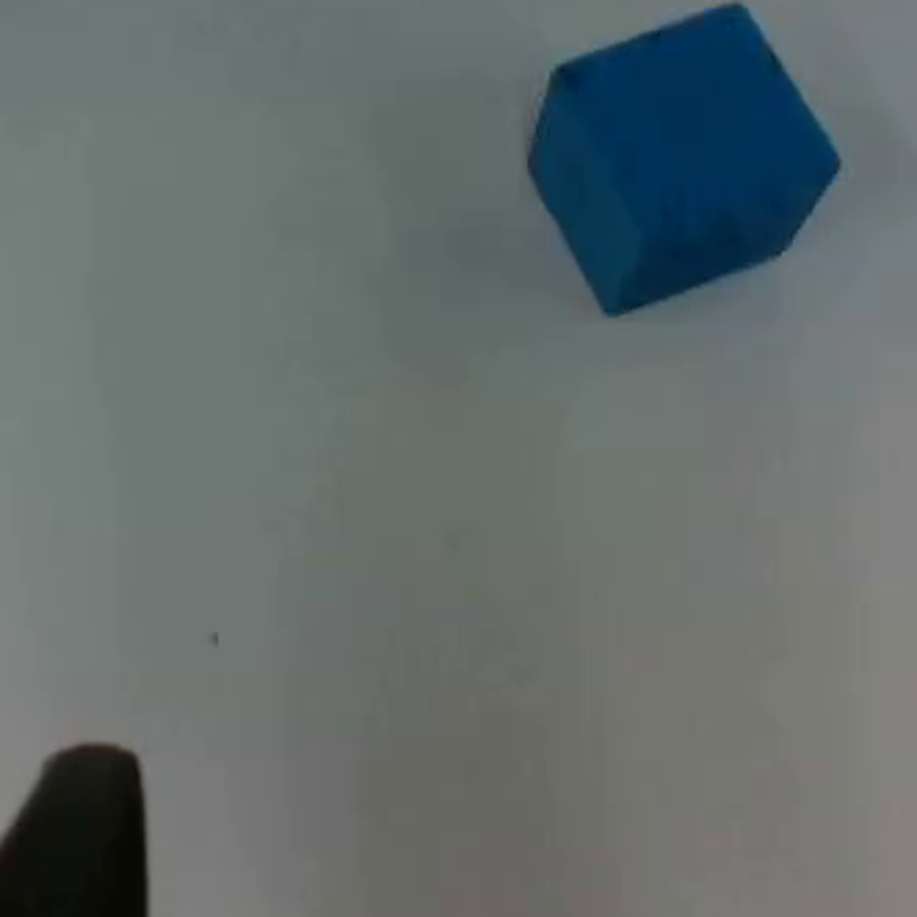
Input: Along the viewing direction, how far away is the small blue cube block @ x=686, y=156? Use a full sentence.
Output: The z-distance from the camera to the small blue cube block @ x=686, y=156 is 388 millimeters.
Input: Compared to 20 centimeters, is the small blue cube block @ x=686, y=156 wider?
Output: no
